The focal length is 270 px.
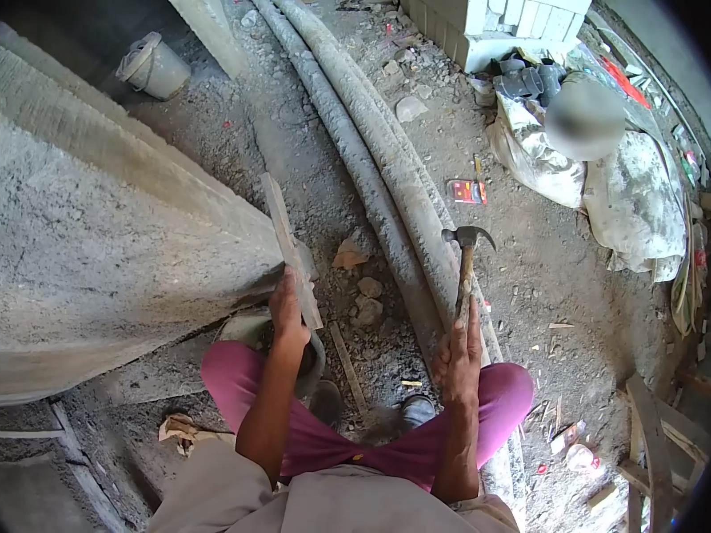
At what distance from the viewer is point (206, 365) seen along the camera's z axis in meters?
0.397

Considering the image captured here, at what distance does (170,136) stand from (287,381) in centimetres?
131.1

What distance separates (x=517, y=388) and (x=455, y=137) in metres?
0.807

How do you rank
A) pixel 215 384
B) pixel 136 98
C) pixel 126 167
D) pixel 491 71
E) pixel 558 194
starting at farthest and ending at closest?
pixel 136 98 > pixel 491 71 > pixel 558 194 > pixel 215 384 > pixel 126 167

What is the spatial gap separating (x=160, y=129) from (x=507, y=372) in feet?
5.747

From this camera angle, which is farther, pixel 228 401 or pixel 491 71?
pixel 491 71

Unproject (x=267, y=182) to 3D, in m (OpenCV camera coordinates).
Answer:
(-0.177, -0.174, 0.521)

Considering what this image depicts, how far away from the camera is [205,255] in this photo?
0.317 m

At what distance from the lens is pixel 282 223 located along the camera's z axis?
1.655 ft

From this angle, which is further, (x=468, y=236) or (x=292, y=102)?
(x=292, y=102)

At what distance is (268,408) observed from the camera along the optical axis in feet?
1.160

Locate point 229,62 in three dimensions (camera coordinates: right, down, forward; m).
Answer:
(-0.545, -0.927, 0.875)

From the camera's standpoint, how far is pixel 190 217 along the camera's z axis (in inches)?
9.03

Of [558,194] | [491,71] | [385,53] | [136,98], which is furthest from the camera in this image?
[136,98]

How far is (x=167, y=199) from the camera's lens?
0.193 meters

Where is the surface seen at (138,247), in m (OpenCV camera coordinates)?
(-0.223, -0.021, 0.216)

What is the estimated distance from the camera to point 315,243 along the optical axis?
0.791 meters

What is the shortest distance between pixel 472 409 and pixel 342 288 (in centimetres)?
50.0

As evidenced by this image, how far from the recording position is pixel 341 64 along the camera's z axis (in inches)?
27.56

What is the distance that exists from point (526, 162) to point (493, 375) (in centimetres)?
67.8

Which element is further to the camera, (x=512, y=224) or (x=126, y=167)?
(x=512, y=224)

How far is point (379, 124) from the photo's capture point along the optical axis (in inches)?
25.08

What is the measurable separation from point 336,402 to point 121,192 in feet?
2.280
